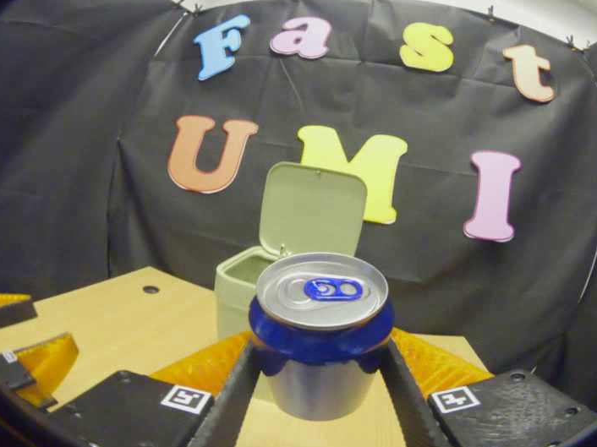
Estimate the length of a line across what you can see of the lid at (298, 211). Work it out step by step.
Actual size ≈ 19.5 cm
Opposite edges: (262, 206), (362, 220)
Size in pixels = √((362 − 262)² + (220 − 206)²) = 101 px
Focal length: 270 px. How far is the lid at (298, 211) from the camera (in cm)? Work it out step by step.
Distance = focal length × actual size / size in pixels = 270 × 19.5 / 101 = 52.1 cm
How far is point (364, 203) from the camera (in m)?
0.50
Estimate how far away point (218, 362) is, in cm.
9.5
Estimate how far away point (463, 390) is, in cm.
6.0
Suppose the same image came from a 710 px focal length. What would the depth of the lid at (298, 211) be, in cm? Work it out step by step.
Distance = focal length × actual size / size in pixels = 710 × 19.5 / 101 = 137.1 cm
